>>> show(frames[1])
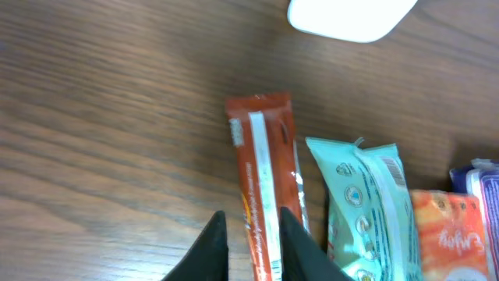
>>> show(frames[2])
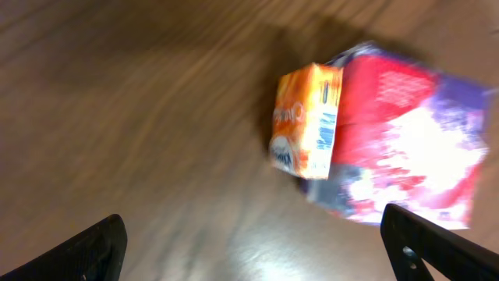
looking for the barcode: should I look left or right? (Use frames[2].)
right
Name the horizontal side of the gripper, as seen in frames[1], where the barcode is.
right
